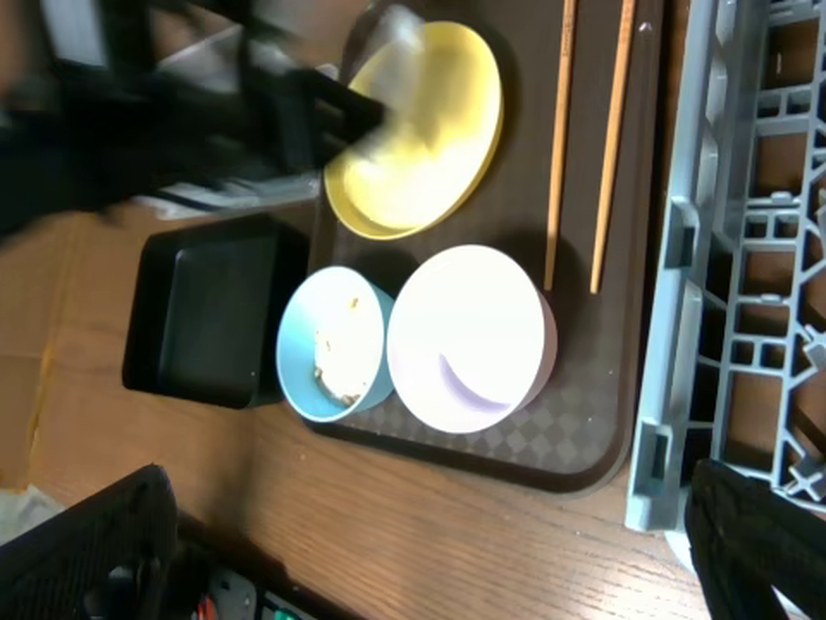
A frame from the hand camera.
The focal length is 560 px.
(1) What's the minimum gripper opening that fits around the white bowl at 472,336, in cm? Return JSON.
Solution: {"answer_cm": 11.7}
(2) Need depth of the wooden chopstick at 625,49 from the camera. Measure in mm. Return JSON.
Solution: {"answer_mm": 362}
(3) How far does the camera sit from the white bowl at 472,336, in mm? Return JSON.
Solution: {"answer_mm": 393}
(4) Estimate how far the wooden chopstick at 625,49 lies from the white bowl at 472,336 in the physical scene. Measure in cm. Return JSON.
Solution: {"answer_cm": 21.5}
